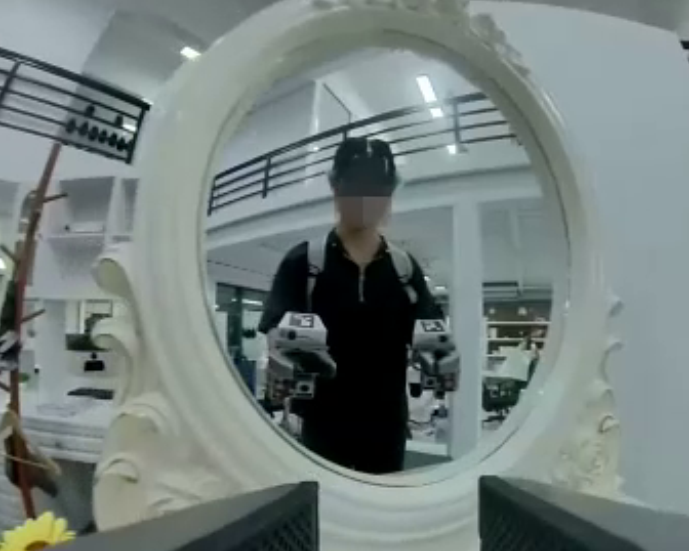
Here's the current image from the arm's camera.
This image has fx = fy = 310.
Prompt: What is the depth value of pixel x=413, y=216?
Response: about 3332 millimetres

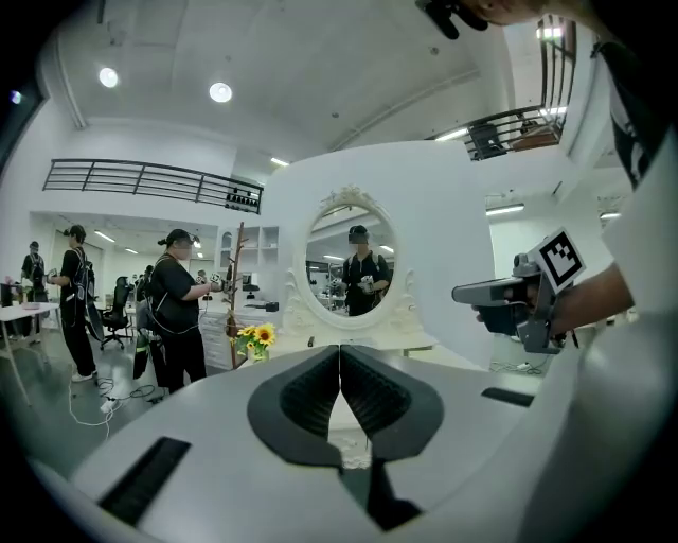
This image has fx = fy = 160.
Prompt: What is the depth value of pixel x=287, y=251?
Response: about 2127 millimetres

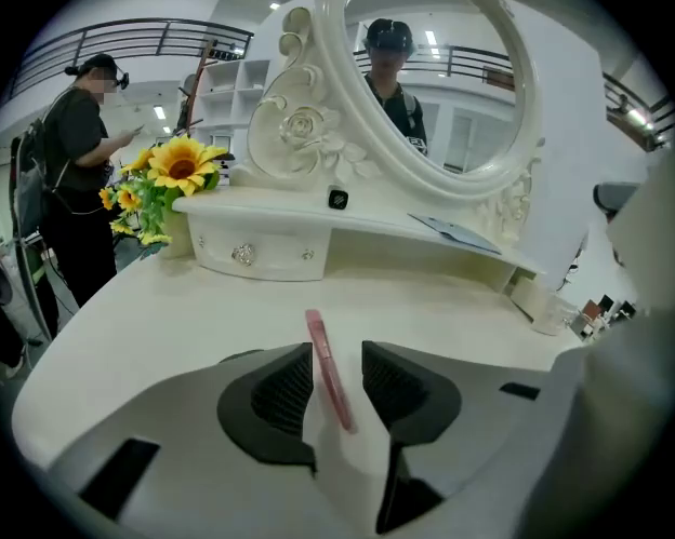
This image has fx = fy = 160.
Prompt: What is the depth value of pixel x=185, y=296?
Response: about 141 millimetres

